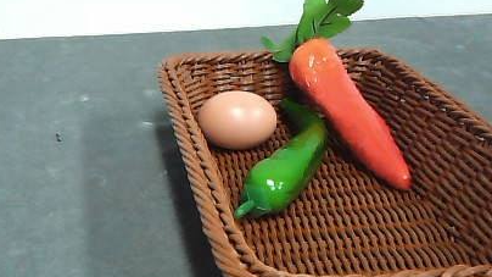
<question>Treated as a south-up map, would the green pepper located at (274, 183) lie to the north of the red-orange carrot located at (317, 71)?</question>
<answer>Yes</answer>
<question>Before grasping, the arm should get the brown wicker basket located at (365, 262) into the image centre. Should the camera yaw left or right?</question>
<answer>Right</answer>
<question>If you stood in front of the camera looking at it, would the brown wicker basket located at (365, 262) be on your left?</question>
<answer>Yes</answer>
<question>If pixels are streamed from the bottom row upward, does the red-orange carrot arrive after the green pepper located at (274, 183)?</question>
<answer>Yes</answer>
